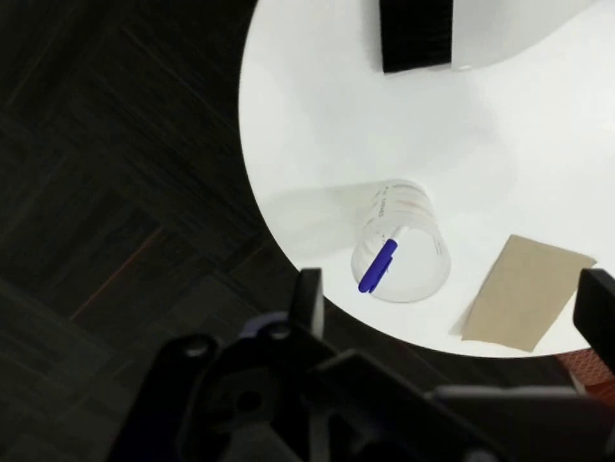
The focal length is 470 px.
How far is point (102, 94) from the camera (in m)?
1.199
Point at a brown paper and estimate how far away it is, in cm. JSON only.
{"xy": [528, 296], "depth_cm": 57.7}
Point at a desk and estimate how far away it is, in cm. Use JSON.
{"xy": [521, 161], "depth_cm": 48.5}
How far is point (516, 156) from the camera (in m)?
0.483
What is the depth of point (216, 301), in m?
1.557
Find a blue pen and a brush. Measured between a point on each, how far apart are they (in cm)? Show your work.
Blue pen: pixel (379, 265), depth ≈ 43.4 cm
Brush: pixel (417, 32), depth ≈ 41.2 cm
Gap in the image plane ≈ 20.8 cm
Depth gap = 43.4 - 41.2 = 2.2 cm
Straight-line distance = sqrt(gap in the image plane^2 + depth gap^2) = sqrt(20.8^2 + 2.2^2) = 20.9 cm
